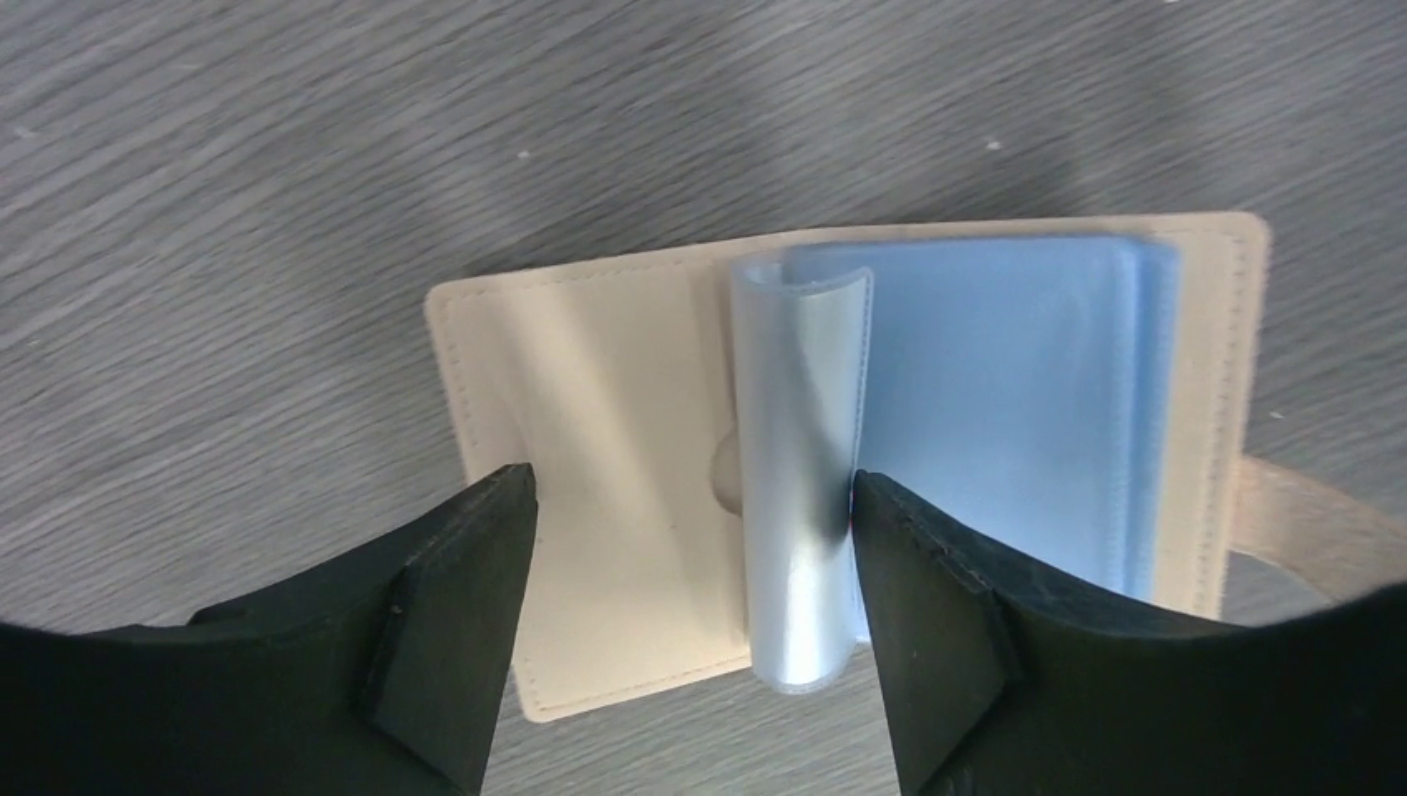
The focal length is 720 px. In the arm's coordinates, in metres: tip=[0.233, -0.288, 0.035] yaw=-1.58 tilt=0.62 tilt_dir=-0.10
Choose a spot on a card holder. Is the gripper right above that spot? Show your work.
Card holder: pixel (583, 417)
Where the gripper would land: (683, 454)
Offset right in the picture ≈ -0.023 m
Offset up in the picture ≈ 0.010 m
Picture right, in the arm's axes = (cos(yaw), sin(yaw)) = (cos(-1.58), sin(-1.58)) = (-0.009, -1.000)
Picture up, in the arm's axes = (-sin(yaw), cos(yaw)) = (1.000, -0.009)
Move = offset right * picture right + offset up * picture up = -0.023 * (-0.009, -1.000) + 0.010 * (1.000, -0.009) = (0.010, 0.023) m
New position = tip + move = (0.233, -0.288) + (0.010, 0.023) = (0.243, -0.265) m
Length of the move = sqrt(0.010^2 + 0.023^2) = 0.025 m
Lined up (within 0.02 m)? 0.025 >= 0.02, so no
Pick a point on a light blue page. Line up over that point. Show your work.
Light blue page: pixel (1014, 400)
Where the gripper would land: (683, 454)
Offset right in the picture ≈ 0.063 m
Offset up in the picture ≈ 0.021 m
Picture right, in the arm's axes = (cos(yaw), sin(yaw)) = (cos(-1.58), sin(-1.58)) = (-0.009, -1.000)
Picture up, in the arm's axes = (-sin(yaw), cos(yaw)) = (1.000, -0.009)
Move = offset right * picture right + offset up * picture up = 0.063 * (-0.009, -1.000) + 0.021 * (1.000, -0.009) = (0.020, -0.063) m
New position = tip + move = (0.233, -0.288) + (0.020, -0.063) = (0.253, -0.351) m
Length of the move = sqrt(0.020^2 + (-0.063)^2) = 0.066 m
Already lined up (within 0.02 m)? 0.066 >= 0.02, so no
